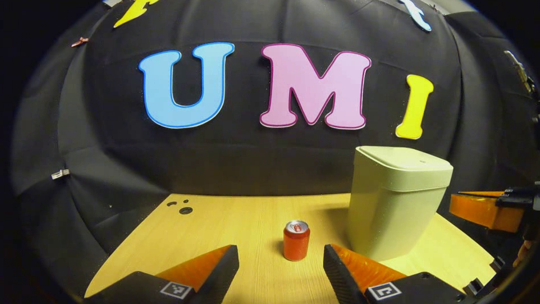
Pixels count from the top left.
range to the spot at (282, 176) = 0.67 meters.
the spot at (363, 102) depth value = 0.54 meters.
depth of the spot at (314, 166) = 0.66 meters.
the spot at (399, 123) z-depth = 0.56 meters.
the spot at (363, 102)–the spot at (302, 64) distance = 0.25 meters.
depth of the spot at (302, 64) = 0.51 meters.
